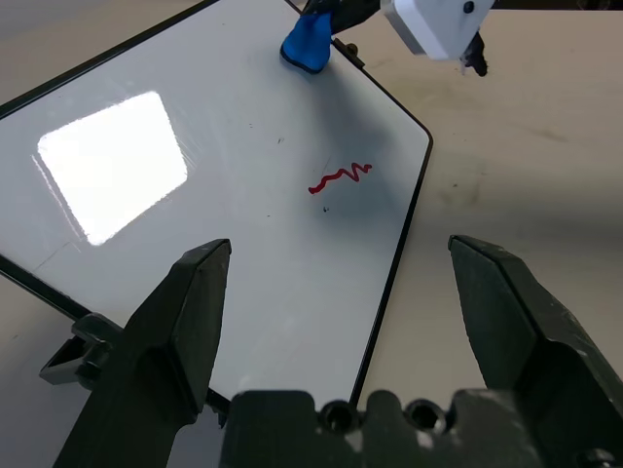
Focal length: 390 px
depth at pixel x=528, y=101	39.2 cm.
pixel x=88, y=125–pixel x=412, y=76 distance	39.4 cm.
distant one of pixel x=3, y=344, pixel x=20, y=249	Pixel x=3, y=344.
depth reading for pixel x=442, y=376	19.4 cm.
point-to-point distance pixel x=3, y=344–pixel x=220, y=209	16.3 cm.
